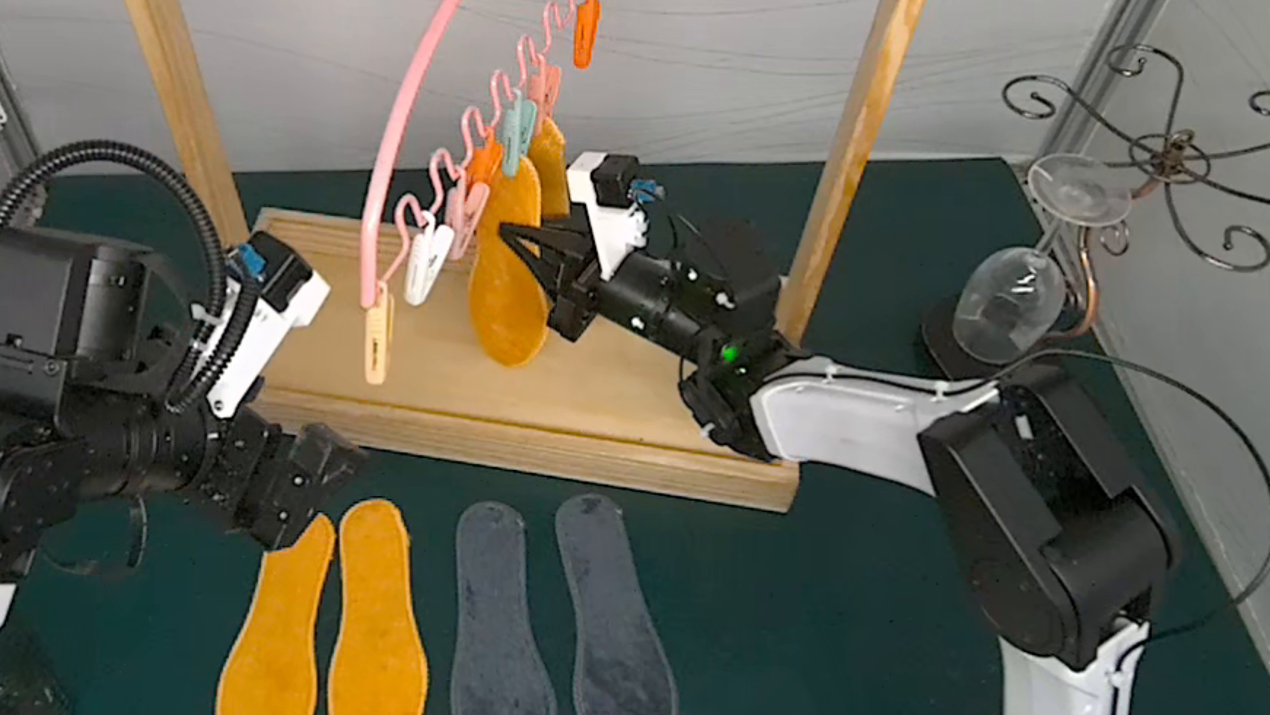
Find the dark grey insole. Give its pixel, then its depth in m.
(627, 699), 0.856 m
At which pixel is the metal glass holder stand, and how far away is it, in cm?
(1060, 124), 120.2 cm
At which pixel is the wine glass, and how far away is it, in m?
(1012, 301), 0.875 m
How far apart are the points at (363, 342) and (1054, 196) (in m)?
0.498
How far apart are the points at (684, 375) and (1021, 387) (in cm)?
24.9
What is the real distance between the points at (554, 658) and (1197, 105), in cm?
67.5
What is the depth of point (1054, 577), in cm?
52.7
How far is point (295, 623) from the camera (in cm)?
89.5
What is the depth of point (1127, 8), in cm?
108.3
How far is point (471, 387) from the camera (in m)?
1.031
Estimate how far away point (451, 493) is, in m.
0.984
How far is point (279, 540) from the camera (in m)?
0.554
